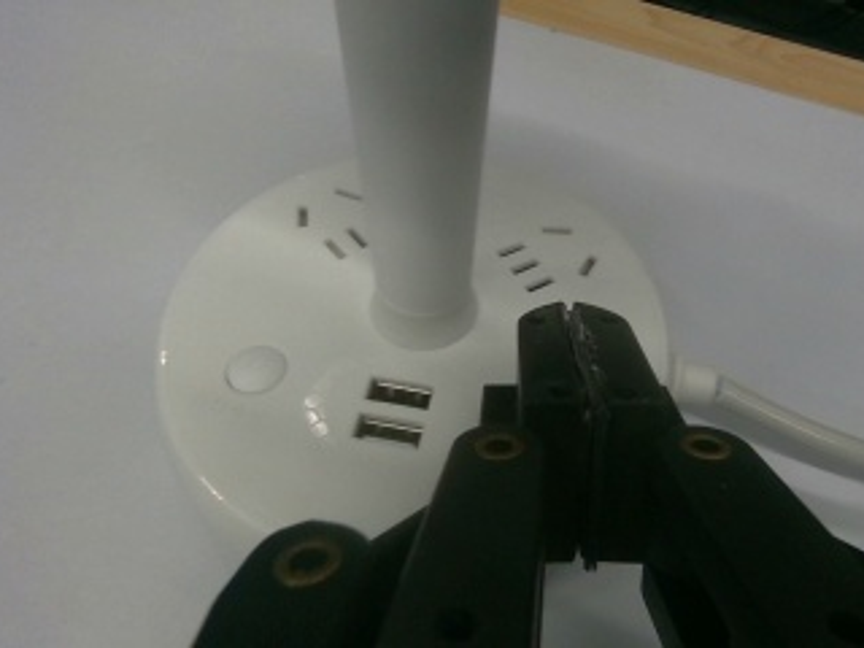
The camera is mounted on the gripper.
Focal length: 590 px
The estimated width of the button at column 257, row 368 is 1.3 centimeters.
